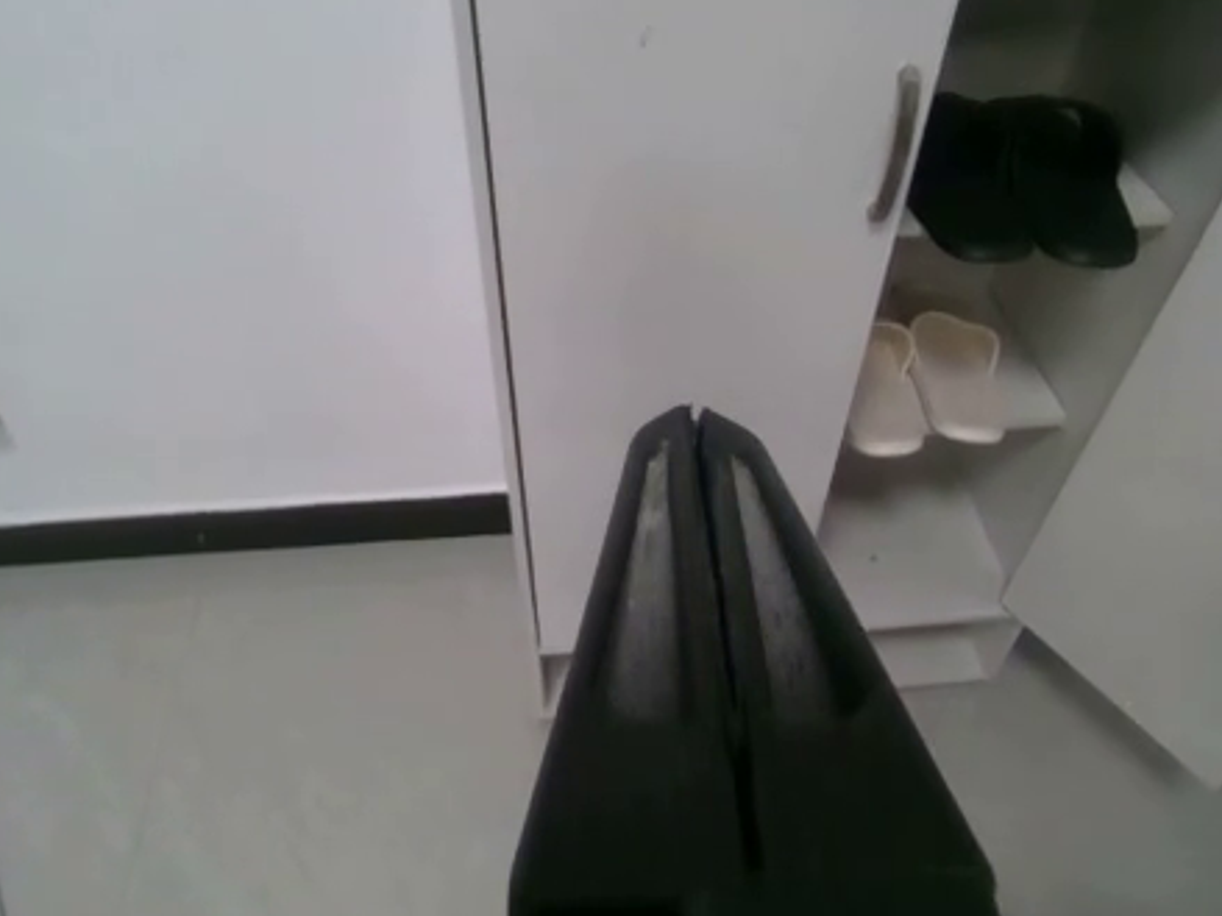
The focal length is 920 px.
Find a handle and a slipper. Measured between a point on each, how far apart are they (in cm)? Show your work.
Handle: at (881, 207), depth ≈ 51.9 cm
Slipper: at (953, 343), depth ≈ 83.6 cm
Offset in the image plane ≈ 15.9 cm
Depth offset = 83.6 - 51.9 = 31.7 cm
Total distance = sqrt(offset in the image plane^2 + depth offset^2) = sqrt(15.9^2 + 31.7^2) = 35.5 cm
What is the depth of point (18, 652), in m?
1.010
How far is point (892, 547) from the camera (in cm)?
96.8
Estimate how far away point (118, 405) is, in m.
0.922
